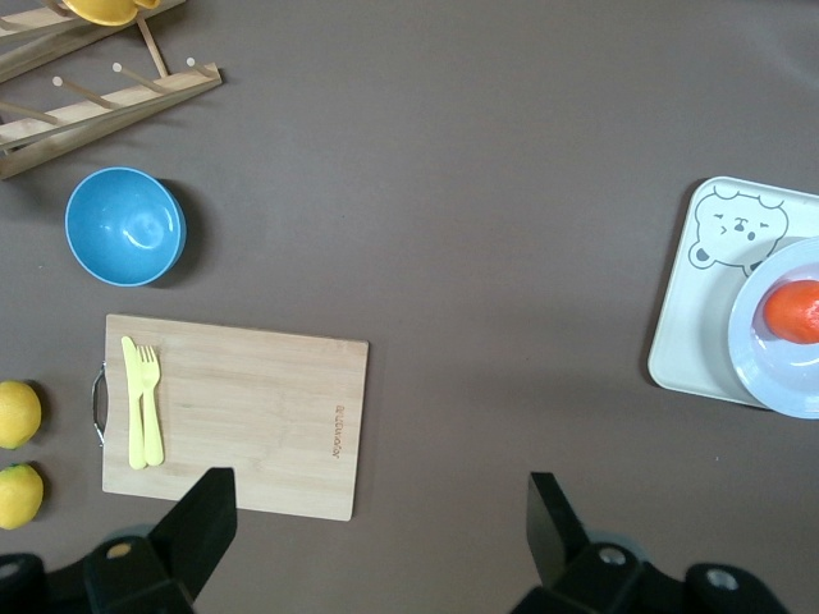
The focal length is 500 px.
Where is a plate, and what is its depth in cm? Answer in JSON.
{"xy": [777, 370], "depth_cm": 61.6}
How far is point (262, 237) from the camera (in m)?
0.611
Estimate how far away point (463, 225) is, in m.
0.606
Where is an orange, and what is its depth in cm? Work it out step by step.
Location: (791, 307)
Endpoints: (790, 283), (790, 340)
Apparent size = 340 - 283 = 57 px
True size ≈ 6.6 cm
Depth = focal length * true size / apparent size = 500 * 6.6 / 57 = 57.9 cm
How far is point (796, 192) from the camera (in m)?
0.590
